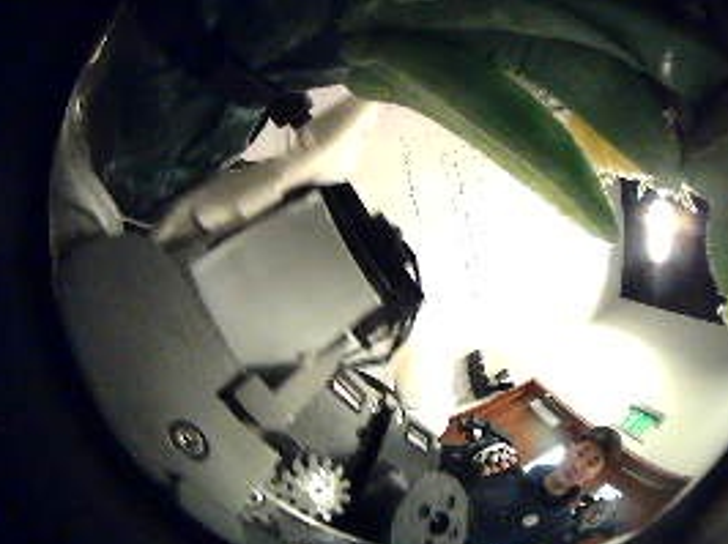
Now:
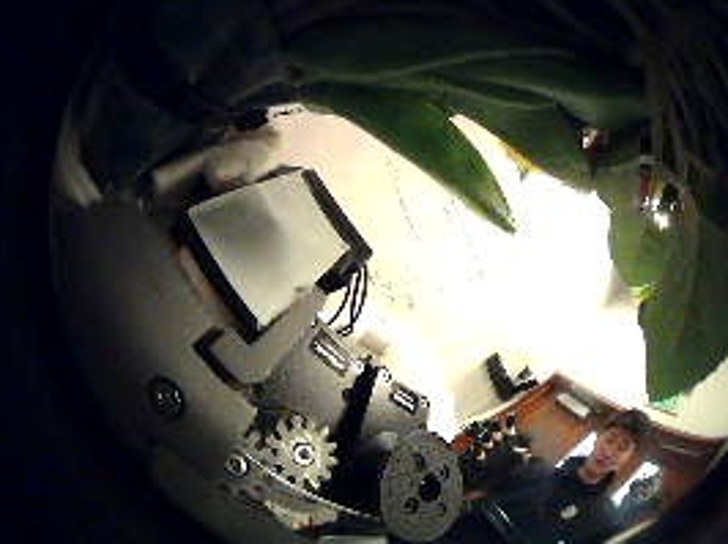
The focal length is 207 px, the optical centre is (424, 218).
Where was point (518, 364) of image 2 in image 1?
[497, 365]
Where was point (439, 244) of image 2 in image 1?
[442, 233]
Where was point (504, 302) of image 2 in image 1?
[496, 301]
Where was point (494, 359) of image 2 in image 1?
[475, 355]
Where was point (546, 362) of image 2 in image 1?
[525, 368]
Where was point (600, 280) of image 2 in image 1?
[593, 292]
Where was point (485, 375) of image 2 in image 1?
[464, 370]
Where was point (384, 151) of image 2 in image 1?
[402, 131]
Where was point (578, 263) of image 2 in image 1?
[573, 276]
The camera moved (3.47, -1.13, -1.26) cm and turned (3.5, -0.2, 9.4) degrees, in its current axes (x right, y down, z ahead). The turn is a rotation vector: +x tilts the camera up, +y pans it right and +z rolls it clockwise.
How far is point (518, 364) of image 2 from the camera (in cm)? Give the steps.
Same point in image 1: (497, 365)
Lens distortion: too large to triangulate
Depth ≈ 112.4 cm
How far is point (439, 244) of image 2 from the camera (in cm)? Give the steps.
Same point in image 1: (442, 233)
Lens distortion: small
Corrected for the turn = (442, 233) rotated by (-3.5, 0.2, -9.4) degrees = (446, 243)
Shift in x = 446 - 439 = 7 px, too small to triangulate
Depth ≈ 111.5 cm
